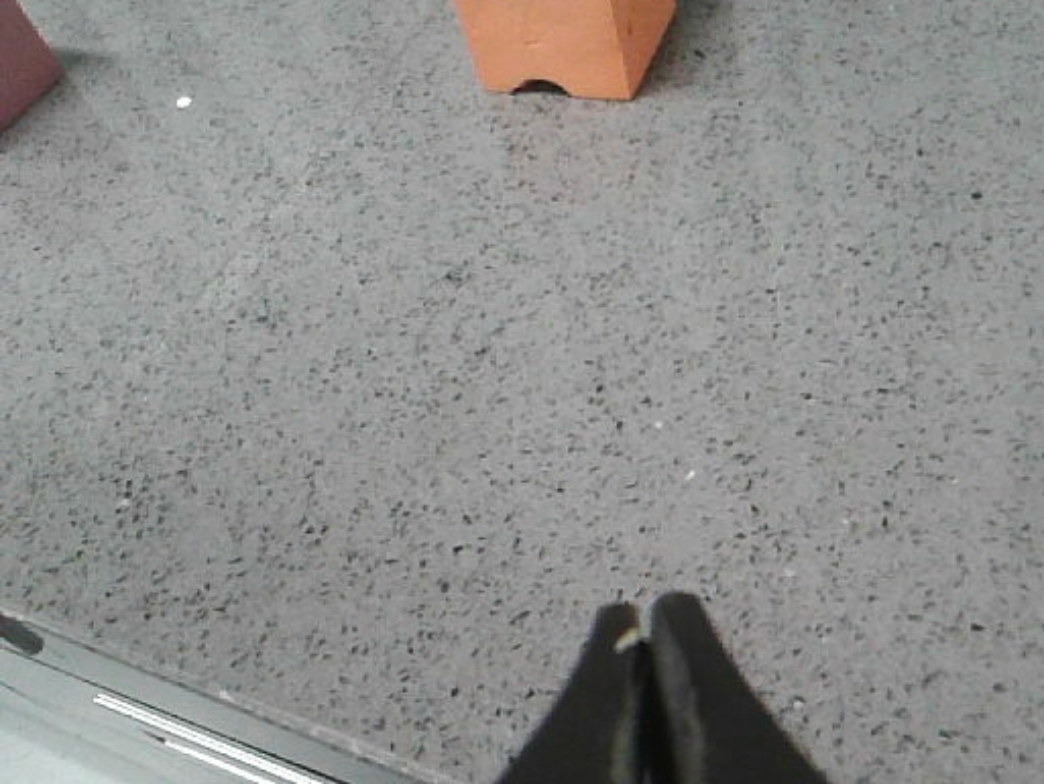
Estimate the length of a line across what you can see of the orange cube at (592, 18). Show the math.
Physical size ~ 8.0 cm
Edges: (460, 18), (670, 18)
Size in the image = 670 - 460 = 210 px
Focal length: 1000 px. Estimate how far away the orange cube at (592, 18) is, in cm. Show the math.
Distance = focal length * physical size / size in the image = 1000 * 8.0 / 210 = 38.1 cm
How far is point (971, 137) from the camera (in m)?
0.333
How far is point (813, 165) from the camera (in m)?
0.336
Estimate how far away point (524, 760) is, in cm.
8.0
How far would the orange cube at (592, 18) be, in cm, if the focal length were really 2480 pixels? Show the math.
Distance = focal length * physical size / size in the image = 2480 * 8.0 / 210 = 94.5 cm
